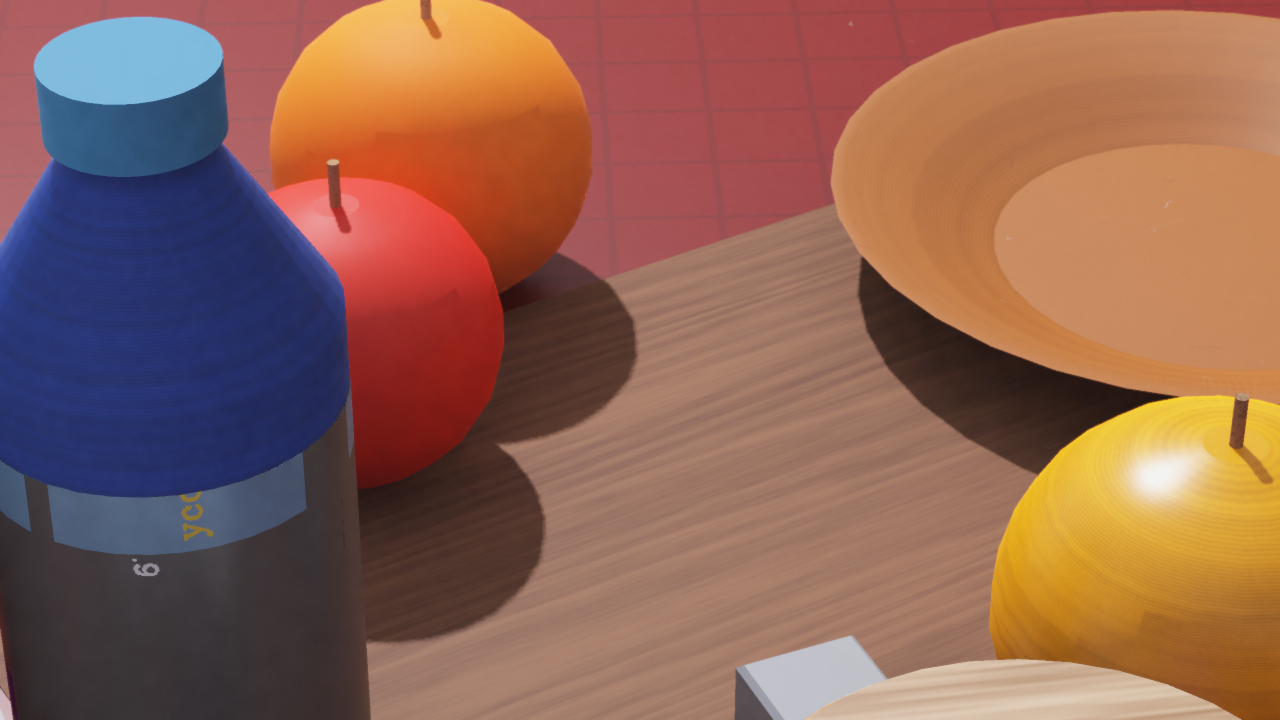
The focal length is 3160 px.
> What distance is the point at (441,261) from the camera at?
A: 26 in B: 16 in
A
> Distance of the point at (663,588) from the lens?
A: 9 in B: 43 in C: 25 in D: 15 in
C
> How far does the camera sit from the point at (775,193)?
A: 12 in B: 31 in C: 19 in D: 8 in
B
